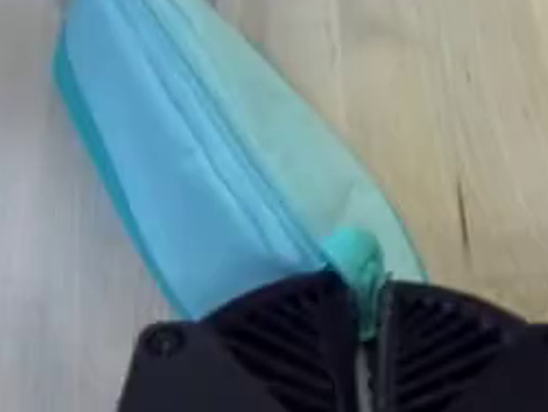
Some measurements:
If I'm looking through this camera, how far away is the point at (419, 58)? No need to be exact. 37 centimetres
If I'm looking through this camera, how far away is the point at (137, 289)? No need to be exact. 34 centimetres
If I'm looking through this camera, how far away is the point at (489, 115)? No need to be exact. 35 centimetres
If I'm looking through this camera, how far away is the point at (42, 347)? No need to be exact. 33 centimetres
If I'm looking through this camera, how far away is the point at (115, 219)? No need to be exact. 35 centimetres
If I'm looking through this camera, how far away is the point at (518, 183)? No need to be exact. 33 centimetres
